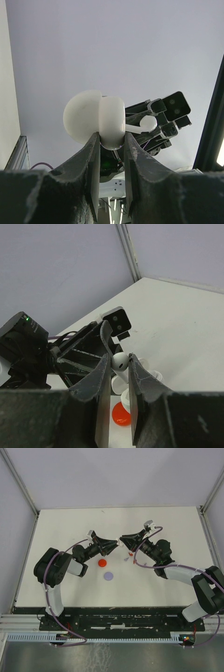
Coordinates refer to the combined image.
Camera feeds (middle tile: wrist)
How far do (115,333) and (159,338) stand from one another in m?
0.216

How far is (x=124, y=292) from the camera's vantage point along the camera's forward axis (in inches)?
30.74

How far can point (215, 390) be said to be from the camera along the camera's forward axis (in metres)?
0.332

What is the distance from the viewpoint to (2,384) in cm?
28.7

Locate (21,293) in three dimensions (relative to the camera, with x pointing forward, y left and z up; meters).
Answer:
(0.653, 0.315, 0.150)

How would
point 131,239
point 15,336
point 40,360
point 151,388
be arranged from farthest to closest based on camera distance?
point 131,239 → point 40,360 → point 15,336 → point 151,388

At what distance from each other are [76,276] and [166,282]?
1.166ft

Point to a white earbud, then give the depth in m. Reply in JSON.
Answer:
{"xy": [120, 358], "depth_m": 0.137}

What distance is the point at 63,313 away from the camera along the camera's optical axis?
757 millimetres

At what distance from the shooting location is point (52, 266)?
66.7 cm

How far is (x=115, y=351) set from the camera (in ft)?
0.886

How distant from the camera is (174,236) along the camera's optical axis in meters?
0.559

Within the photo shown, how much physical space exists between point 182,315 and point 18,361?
438mm

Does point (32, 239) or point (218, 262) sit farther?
point (32, 239)

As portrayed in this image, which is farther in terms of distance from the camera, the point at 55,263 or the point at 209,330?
the point at 55,263

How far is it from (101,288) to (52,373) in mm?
561

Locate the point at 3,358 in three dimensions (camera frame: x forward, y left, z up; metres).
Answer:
(0.279, 0.161, -0.034)

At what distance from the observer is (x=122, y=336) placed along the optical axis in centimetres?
32.7
